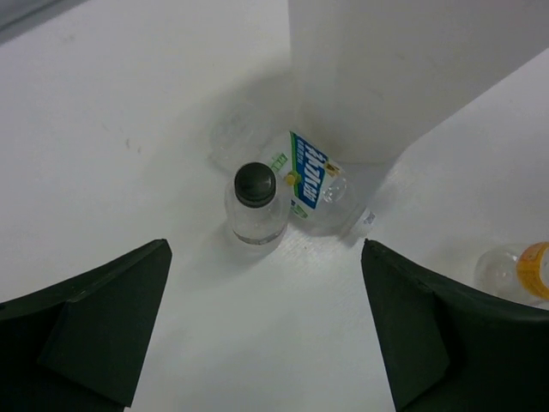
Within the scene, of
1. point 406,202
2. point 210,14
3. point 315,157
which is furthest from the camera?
point 210,14

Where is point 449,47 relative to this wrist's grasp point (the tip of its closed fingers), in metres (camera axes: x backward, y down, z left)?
(-0.036, -0.107, -0.102)

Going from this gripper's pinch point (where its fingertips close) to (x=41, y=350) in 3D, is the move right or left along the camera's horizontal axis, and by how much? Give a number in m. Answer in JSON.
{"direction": "left", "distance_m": 0.044}

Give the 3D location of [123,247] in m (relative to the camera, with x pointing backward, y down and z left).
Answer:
(-0.372, 0.046, 0.172)

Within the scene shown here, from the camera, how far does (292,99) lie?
0.427 metres

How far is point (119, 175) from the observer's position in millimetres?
392

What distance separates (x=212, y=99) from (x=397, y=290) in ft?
1.232

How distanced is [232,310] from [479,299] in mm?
308

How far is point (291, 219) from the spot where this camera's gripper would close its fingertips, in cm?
23.9

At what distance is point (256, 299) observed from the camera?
363 millimetres

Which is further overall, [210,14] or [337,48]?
[210,14]

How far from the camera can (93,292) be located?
0.296ft

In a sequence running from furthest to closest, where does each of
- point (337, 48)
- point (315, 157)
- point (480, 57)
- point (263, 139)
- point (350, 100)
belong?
point (263, 139) > point (315, 157) > point (350, 100) > point (337, 48) > point (480, 57)

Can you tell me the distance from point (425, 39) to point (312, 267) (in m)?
0.252

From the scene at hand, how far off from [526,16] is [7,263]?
0.486 m

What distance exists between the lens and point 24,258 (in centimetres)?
36.4

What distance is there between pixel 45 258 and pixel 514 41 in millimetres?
450

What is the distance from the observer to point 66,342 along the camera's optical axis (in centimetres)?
7.9

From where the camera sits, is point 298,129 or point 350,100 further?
point 298,129

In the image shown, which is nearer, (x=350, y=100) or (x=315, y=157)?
(x=350, y=100)

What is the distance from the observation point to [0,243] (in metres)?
0.367

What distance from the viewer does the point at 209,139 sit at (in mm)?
408

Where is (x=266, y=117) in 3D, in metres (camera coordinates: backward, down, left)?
(-0.418, -0.111, 0.014)

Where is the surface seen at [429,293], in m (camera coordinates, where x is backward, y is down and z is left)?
(-0.085, 0.022, -0.039)

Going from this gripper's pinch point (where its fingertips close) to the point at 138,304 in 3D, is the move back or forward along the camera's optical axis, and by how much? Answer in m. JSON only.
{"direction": "back", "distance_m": 0.030}

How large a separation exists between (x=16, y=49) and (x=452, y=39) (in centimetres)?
51.6

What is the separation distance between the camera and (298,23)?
0.816 ft
